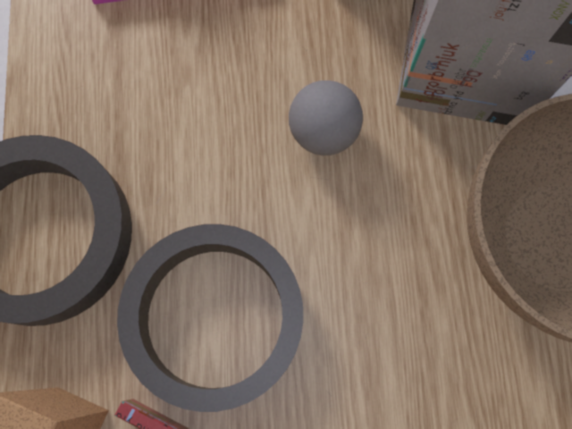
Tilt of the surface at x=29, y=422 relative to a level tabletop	0°
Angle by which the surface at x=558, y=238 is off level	0°
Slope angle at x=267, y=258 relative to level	0°
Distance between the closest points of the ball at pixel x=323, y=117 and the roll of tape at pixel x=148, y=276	2 inches
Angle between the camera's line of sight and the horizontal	76°
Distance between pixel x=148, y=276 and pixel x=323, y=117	5 inches
